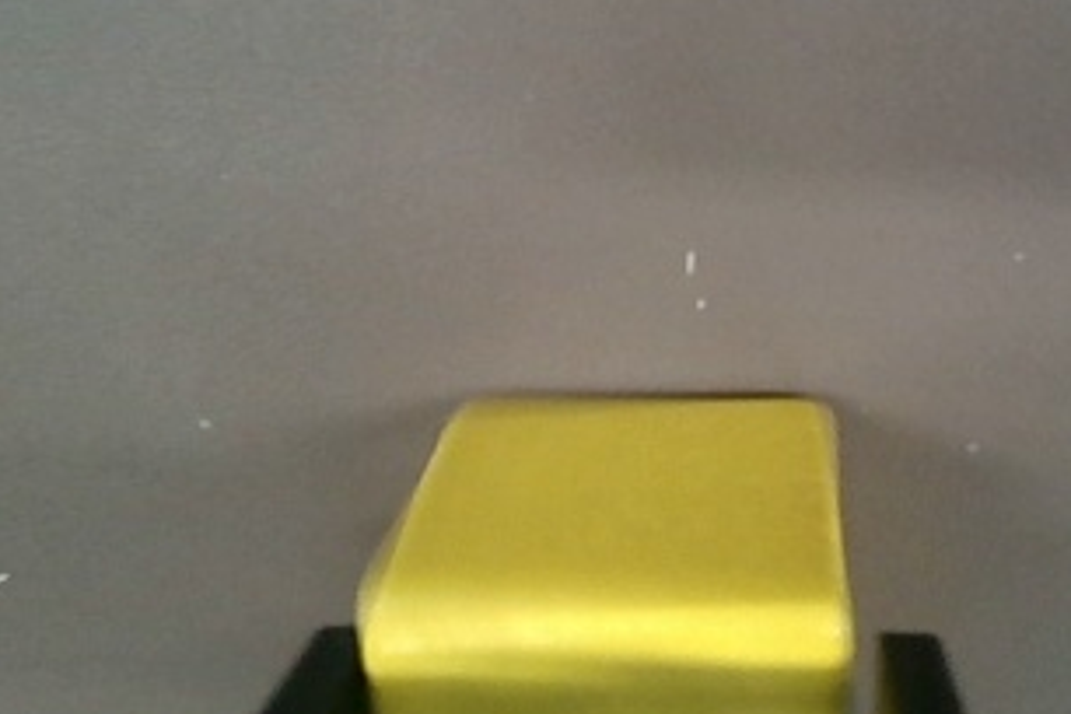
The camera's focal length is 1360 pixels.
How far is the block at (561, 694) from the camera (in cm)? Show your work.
Real span ≈ 4.9 cm
Endpoints: (373, 696), (856, 691)
Span in the image = √((856 − 373)² + (696 − 691)²) = 483 px
Depth = focal length × real span ÷ span in the image = 1360 × 4.9 ÷ 483 = 13.8 cm
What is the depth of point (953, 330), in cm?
17.9
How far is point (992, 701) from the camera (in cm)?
19.6
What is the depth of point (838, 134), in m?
0.172
